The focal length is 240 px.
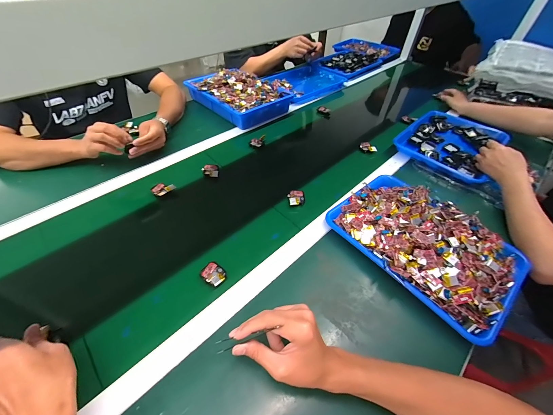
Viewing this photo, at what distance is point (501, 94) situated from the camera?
2.795ft

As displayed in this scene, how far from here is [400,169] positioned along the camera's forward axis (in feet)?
2.234

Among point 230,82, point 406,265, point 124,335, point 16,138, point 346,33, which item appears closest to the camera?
point 124,335

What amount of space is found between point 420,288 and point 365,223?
150 millimetres

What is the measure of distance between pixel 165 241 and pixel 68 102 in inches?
21.59

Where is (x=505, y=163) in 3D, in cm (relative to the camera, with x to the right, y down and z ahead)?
(55.1, -10.6, 58.5)

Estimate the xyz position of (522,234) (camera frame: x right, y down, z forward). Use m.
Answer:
(0.533, 0.057, 0.529)

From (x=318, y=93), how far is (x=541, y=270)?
86.2 cm

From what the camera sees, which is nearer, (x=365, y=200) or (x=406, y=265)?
(x=406, y=265)

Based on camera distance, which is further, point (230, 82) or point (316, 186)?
point (230, 82)

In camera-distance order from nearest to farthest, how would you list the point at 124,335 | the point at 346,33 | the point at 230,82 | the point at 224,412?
the point at 224,412
the point at 124,335
the point at 230,82
the point at 346,33

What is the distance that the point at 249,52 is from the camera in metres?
1.094

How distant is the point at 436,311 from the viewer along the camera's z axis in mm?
396

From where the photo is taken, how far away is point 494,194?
2.062 feet

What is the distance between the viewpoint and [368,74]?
3.886 ft

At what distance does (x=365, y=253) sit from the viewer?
1.526ft

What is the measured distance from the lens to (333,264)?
1.587 feet

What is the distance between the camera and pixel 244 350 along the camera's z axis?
0.307 metres

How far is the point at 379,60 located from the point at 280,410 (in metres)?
1.498

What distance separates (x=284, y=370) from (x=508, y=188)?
2.095ft

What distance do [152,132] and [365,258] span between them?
60.6 centimetres

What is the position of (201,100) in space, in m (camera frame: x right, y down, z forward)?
(-0.285, -0.403, 0.919)

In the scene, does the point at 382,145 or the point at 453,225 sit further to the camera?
the point at 382,145
